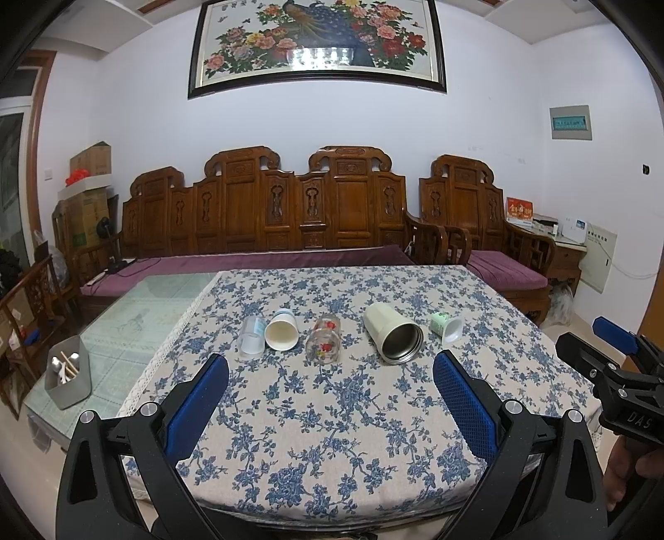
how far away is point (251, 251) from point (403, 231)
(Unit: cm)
They're about 98 centimetres apart.
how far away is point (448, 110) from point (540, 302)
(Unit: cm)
They're about 140 centimetres apart.
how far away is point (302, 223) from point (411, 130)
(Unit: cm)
They're about 97 centimetres apart.
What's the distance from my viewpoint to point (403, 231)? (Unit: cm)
Around 157 centimetres.
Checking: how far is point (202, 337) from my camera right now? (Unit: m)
Roughly 0.54 metres from the viewpoint.
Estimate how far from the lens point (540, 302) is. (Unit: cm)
I'd say 111 centimetres.
